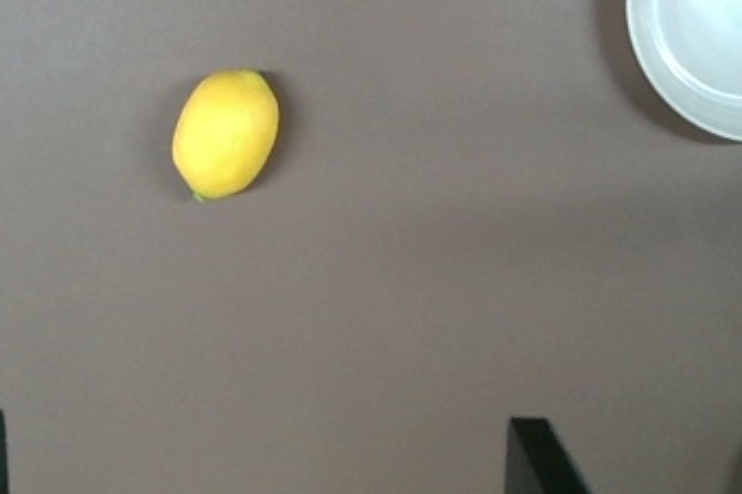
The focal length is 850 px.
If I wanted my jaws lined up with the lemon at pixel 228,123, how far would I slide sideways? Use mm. 42 left
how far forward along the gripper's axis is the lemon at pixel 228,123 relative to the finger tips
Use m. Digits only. 0.372
